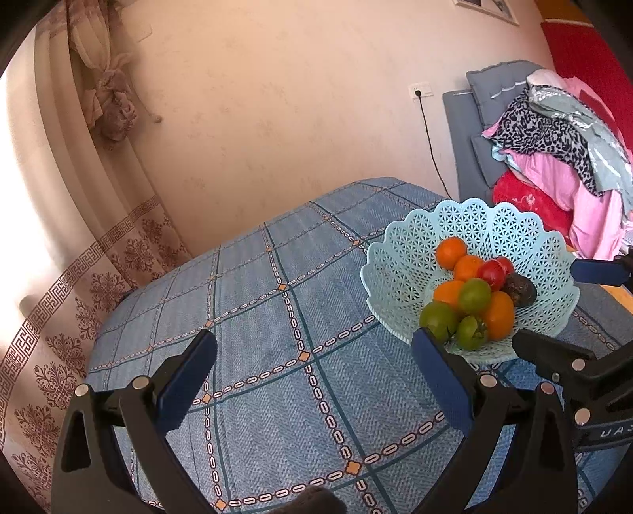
The spot at (417, 395) has a depth from the camera of 16.5 centimetres.
The spot at (489, 194) is at a depth of 115.4 centimetres.
Between the spot at (118, 268) and the spot at (175, 251), the nearer to the camera turns out to be the spot at (118, 268).
The spot at (151, 240) lies at roughly 97.5 centimetres from the camera.
In the real scene, the spot at (175, 251) and the spot at (397, 457) are separated by 124.8 centimetres, point to point.
The distance between the camera and the spot at (376, 124) comes out to 111.7 centimetres.
